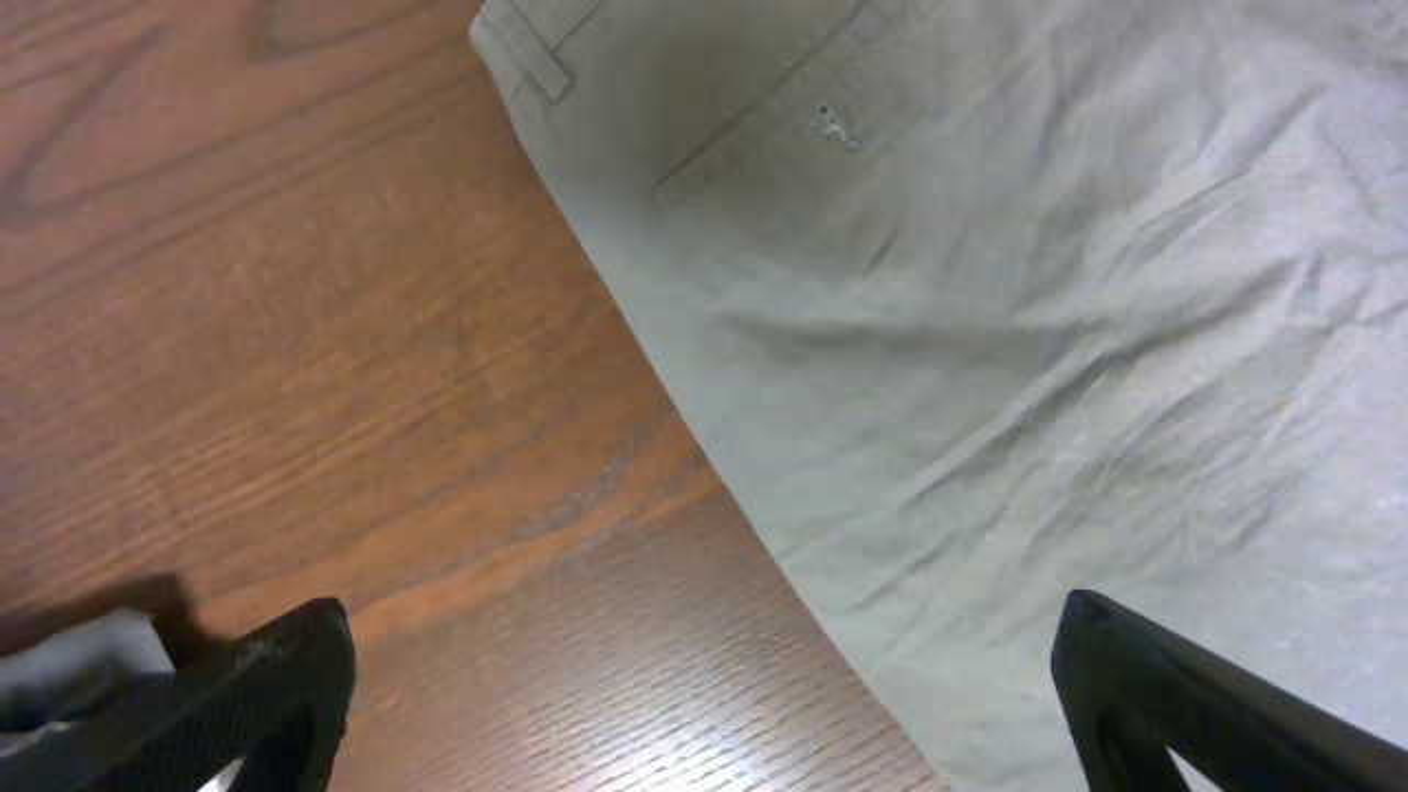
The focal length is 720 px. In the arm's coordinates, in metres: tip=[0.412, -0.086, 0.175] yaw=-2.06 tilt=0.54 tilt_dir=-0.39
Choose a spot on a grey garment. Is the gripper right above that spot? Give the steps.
Grey garment: pixel (1019, 326)
Where the gripper would land: (729, 533)
Error right in the picture ~ 0.103 m
Error up in the picture ~ 0.074 m
Picture right, in the arm's axes = (cos(yaw), sin(yaw)) = (cos(-2.06), sin(-2.06)) = (-0.470, -0.883)
Picture up, in the arm's axes = (-sin(yaw), cos(yaw)) = (0.883, -0.470)
Move = error right * picture right + error up * picture up = 0.103 * (-0.470, -0.883) + 0.074 * (0.883, -0.470) = (0.017, -0.126) m
Goal = tip + move = (0.412, -0.086) + (0.017, -0.126) = (0.429, -0.212) m
Length of the move = sqrt(0.017**2 + (-0.126)**2) = 0.127 m
Lined up (within 0.02 m)? 0.127 >= 0.02, so no
